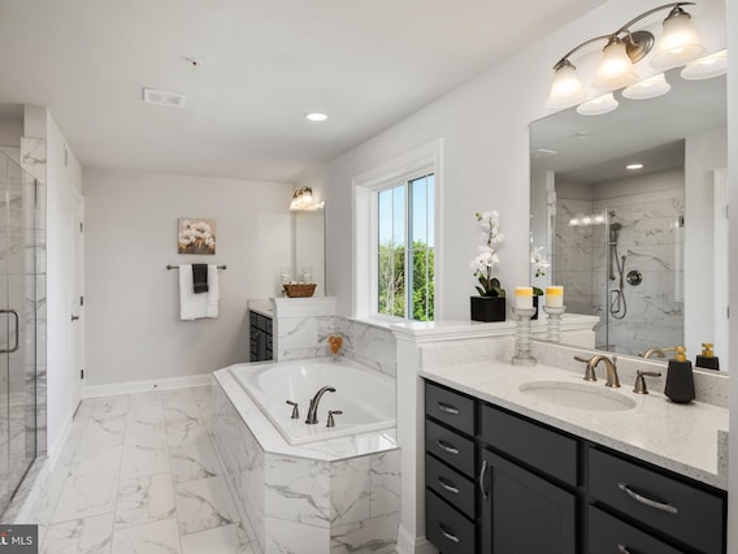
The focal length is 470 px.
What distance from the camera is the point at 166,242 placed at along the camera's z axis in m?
5.08

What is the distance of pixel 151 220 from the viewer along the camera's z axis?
501 centimetres

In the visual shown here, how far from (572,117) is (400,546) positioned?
210 cm

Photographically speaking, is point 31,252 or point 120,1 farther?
point 31,252

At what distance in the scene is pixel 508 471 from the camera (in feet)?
5.34

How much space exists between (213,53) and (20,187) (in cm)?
137

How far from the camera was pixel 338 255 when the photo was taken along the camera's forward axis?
442cm

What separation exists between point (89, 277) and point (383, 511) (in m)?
4.07

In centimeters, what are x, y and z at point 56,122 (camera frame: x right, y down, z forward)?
(-223, -110, 332)

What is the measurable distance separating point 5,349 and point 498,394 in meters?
2.38

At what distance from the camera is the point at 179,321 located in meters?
5.16

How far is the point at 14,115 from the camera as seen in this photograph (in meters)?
3.17

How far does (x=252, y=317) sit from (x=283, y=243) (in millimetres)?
967

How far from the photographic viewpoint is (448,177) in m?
2.86

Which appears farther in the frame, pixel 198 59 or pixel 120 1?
pixel 198 59

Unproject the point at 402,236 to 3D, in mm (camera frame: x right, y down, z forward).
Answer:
(266, -329, 3775)

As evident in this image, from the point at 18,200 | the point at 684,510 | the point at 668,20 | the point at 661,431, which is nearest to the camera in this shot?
the point at 684,510

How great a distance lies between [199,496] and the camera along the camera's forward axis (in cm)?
272

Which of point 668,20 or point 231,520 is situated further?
point 231,520

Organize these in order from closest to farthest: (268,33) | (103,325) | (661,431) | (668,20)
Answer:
(661,431)
(668,20)
(268,33)
(103,325)

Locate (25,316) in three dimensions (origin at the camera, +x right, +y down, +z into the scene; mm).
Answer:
(-2017, 232, 2731)

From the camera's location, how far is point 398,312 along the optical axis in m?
3.82

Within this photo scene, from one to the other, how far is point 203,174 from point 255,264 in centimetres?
114
